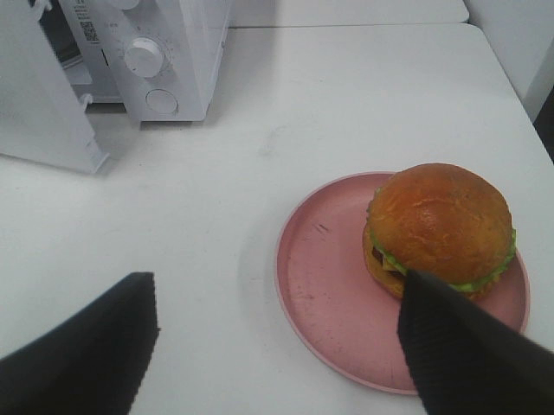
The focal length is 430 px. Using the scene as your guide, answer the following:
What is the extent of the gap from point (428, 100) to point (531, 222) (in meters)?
0.203

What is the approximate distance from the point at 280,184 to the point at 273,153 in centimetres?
5.0

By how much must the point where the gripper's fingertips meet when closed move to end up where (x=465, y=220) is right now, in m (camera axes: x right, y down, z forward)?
(0.130, -0.011, 0.180)

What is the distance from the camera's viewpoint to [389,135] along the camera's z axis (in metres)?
0.516

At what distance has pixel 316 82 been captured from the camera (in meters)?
0.591

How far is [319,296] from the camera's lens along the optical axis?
1.230 ft

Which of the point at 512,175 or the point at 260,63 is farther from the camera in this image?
the point at 260,63

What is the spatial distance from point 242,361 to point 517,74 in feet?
1.618

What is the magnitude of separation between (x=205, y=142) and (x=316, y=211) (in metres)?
0.179

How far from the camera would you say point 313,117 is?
0.544 meters

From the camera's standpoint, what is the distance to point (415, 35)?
657 mm

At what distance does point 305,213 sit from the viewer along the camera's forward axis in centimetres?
41.5

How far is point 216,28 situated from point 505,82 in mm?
387

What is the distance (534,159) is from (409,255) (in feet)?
0.870

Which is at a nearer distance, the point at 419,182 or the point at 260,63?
the point at 419,182

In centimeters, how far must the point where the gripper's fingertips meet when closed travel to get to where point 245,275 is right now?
28.5

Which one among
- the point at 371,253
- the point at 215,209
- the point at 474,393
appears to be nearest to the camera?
the point at 474,393

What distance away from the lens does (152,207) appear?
1.508 feet

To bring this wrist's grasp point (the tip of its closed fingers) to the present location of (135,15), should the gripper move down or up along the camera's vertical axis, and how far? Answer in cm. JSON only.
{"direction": "up", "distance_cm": 20.1}

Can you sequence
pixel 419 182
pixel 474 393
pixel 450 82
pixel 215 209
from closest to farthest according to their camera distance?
1. pixel 474 393
2. pixel 419 182
3. pixel 215 209
4. pixel 450 82

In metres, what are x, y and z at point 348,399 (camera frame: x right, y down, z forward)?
(0.054, 0.157, 0.327)

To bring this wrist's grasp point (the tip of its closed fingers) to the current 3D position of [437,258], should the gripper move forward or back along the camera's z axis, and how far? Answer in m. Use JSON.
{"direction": "forward", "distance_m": 0.186}

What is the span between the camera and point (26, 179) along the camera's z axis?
1.623 ft

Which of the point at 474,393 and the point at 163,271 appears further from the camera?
the point at 163,271

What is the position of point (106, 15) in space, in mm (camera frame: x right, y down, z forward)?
(-166, -170, 425)

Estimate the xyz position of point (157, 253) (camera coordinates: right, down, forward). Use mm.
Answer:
(-116, 61, 420)

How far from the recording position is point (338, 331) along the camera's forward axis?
1.161ft
